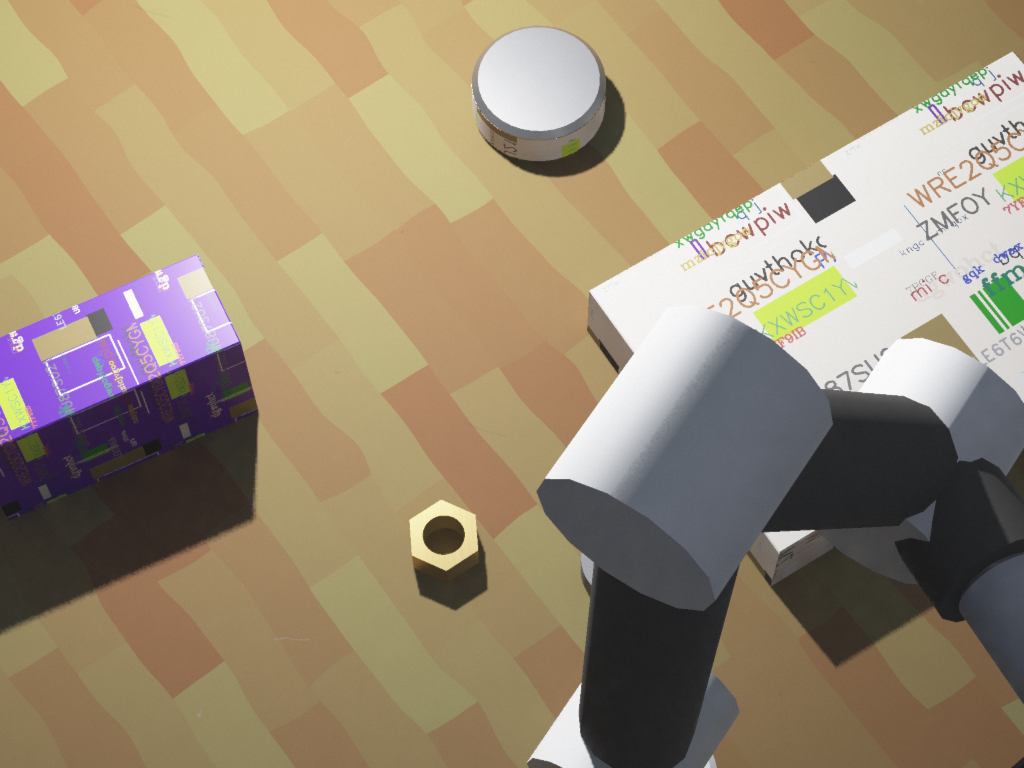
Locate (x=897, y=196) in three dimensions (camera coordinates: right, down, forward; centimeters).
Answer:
(23.3, -11.3, 140.1)

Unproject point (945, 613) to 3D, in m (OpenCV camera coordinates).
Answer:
(0.191, 0.101, 1.023)

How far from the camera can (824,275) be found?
1378mm

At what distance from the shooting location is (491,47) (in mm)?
1472

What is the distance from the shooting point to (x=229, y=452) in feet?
4.57

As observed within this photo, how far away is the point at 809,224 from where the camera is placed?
4.571 feet

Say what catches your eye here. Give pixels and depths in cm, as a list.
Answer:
- nut (437, 521): 135.9 cm

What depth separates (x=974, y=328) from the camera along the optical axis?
1363mm

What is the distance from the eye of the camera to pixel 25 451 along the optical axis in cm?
130.9

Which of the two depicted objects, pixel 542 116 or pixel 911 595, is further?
pixel 542 116

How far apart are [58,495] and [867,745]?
1.622ft

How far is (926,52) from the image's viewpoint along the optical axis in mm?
1509

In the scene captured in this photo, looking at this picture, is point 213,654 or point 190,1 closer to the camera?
point 213,654

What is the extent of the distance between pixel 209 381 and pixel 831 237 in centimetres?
38.0

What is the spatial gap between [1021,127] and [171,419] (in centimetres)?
54.6

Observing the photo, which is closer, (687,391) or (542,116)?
(687,391)

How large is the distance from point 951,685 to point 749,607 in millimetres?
123

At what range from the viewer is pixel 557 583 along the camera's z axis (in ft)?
4.45
